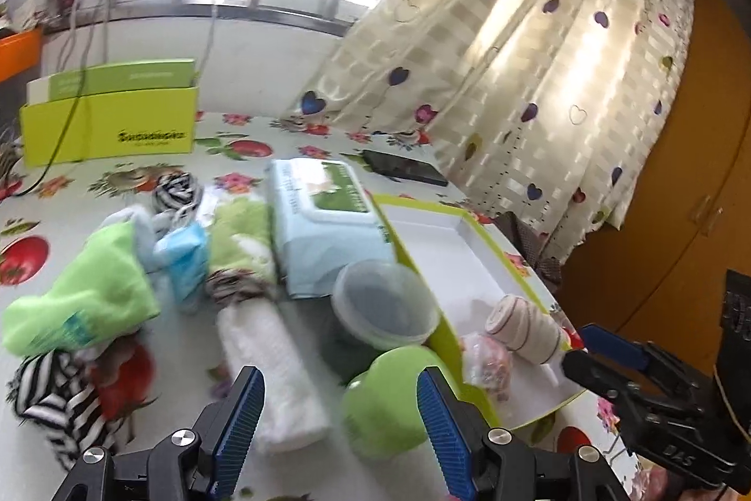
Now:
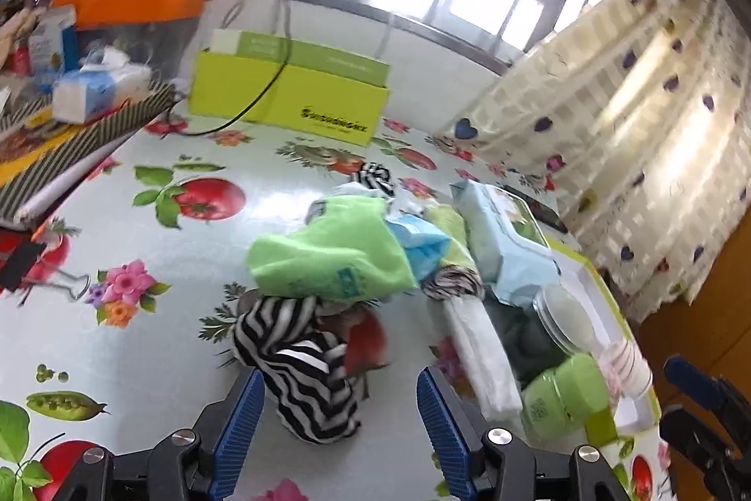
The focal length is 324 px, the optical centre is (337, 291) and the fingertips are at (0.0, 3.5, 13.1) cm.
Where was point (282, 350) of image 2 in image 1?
[29, 408]
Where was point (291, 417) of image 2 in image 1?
[64, 466]
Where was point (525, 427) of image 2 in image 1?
[351, 449]
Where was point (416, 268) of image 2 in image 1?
[177, 286]
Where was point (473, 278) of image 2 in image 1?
[252, 278]
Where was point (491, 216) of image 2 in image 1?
[286, 195]
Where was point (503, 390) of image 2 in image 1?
[290, 412]
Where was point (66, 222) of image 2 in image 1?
out of view
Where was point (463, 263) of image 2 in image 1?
[237, 264]
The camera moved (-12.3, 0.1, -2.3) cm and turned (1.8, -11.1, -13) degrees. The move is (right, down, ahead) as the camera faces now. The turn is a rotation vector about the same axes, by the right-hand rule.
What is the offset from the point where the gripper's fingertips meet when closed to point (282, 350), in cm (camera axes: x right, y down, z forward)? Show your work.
In image 1: (29, 408)
Lens distortion: too large to triangulate
Depth by eye ≈ 15.7 cm
Right of the camera = (x - centre x) · depth / focal length = (282 - 337) · 15.7 / 324 = -2.7 cm
Down from the camera = (y - centre y) · depth / focal length = (350 - 291) · 15.7 / 324 = 2.9 cm
Offset = (right, down, depth) - fingertips = (-2.7, 2.9, 15.7) - (0.0, 3.5, 13.1) = (-2.7, -0.6, 2.6) cm
Between the fingers? no
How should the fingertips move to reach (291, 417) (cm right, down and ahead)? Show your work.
In image 1: (64, 466)
Lens distortion: too large to triangulate
Depth by eye ≈ 16.1 cm
Right of the camera ≈ -2.4 cm
Down from the camera ≈ 6.6 cm
Offset = (right, down, depth) - fingertips = (-2.4, 6.6, 16.1) - (0.0, 3.5, 13.1) = (-2.4, 3.1, 3.0) cm
Between the fingers? no
